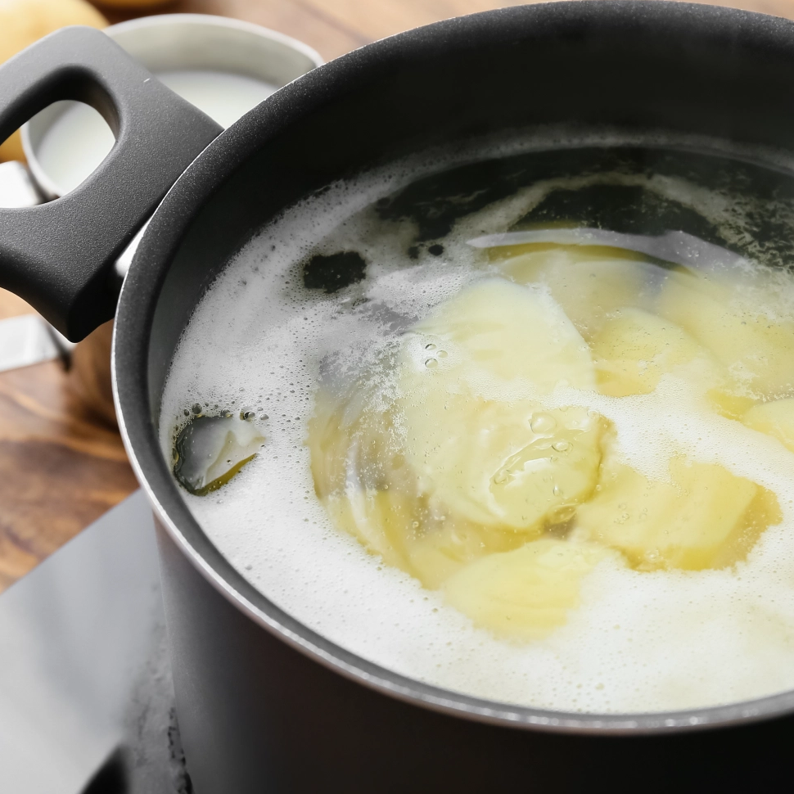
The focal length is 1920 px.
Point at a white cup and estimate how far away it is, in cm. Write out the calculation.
Position in the image: (182, 68)
Edge pixels: (25, 153), (296, 39)
Span in the image = sqrt((296 - 25)**2 + (153 - 39)**2) = 294 px
Physical span ~ 8.9 cm
Distance = focal length * physical span / span in the image = 1920 * 8.9 / 294 = 58.1 cm
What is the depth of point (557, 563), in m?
0.351
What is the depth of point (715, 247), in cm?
41.4
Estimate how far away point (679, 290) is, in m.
0.405
